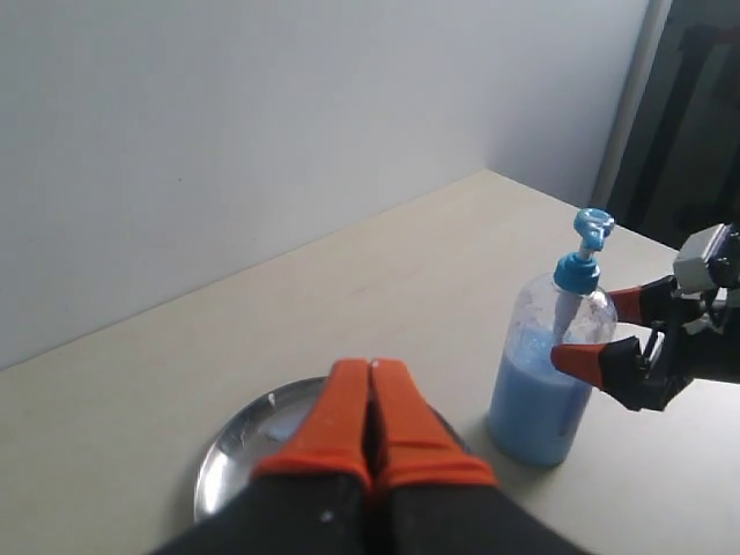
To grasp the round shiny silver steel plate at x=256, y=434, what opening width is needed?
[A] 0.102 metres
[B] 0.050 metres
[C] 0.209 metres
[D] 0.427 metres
[B] 0.050 metres

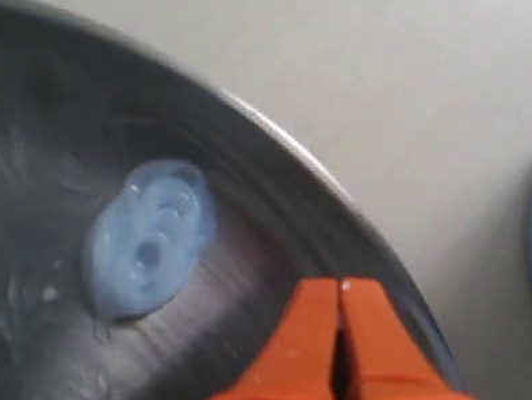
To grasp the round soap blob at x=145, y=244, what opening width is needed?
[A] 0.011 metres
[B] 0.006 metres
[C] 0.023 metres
[C] 0.023 metres

